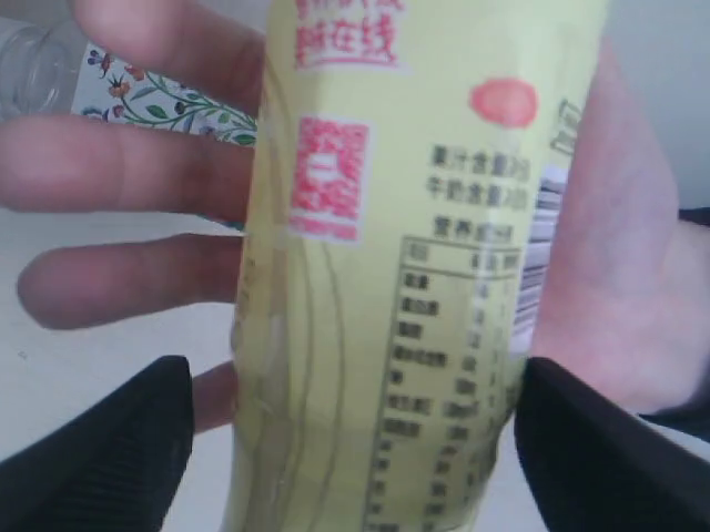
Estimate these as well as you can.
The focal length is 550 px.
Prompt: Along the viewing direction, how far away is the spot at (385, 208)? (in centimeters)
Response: I'd say 8.0cm.

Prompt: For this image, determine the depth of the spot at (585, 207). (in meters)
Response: Its depth is about 0.128m.

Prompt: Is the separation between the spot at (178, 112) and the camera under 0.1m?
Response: Nope

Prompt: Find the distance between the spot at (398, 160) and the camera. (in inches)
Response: Roughly 3.1in.

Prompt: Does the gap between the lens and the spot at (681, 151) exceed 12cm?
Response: Yep

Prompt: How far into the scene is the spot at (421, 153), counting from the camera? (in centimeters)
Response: It's about 7.9cm away.

